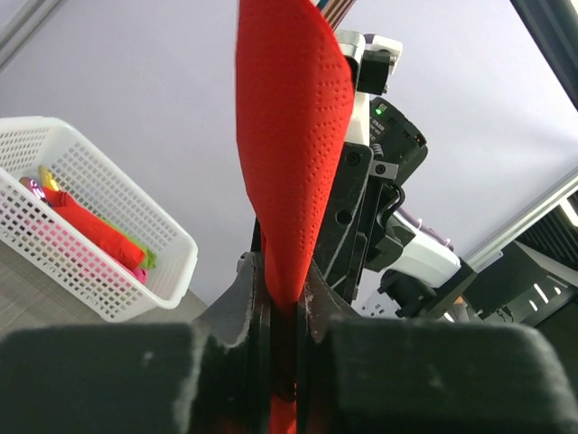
<question>Which object has the greater depth, the point at column 528, row 70 or the point at column 66, row 141?</question>
<answer>point at column 528, row 70</answer>
<question>Which object has the greater depth, the point at column 517, row 246 or the point at column 474, row 82?</question>
<answer>point at column 517, row 246</answer>
<question>Which object has the greater depth, the point at column 402, row 145 or the point at column 194, row 134?</question>
<answer>point at column 194, row 134</answer>
<question>What depth does the camera see the point at column 403, row 102 at? I need it in inches. Leave out the unit.</question>
<answer>29.9</answer>
<question>Let me check the distance from the point at column 528, row 70 to the point at column 474, row 82. I need it in inches. Leave out the unit.</question>
<answer>4.7</answer>
<question>How long would a straight line from the point at column 66, row 141 to the point at column 517, row 246 be? I need it in inches. Leave out the unit.</question>
<answer>43.0</answer>
<question>Taking depth into account, what's the distance between the point at column 194, row 134 and the point at column 403, row 102? I need it in inches. Leave out the unit.</question>
<answer>17.9</answer>
